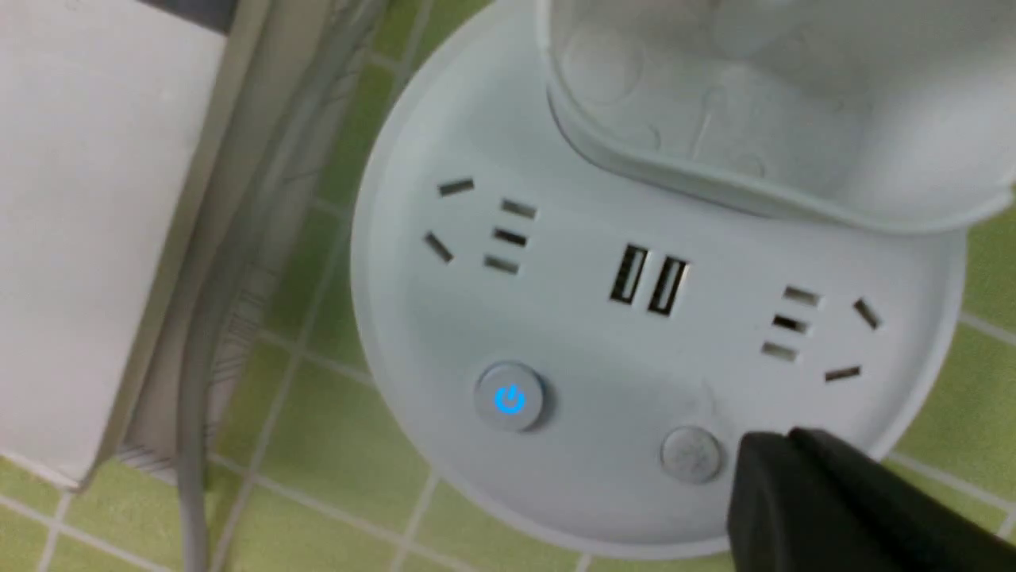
Grasp planning: width of the plain button? Tell me briefly. -> Around 1.4 centimetres across.
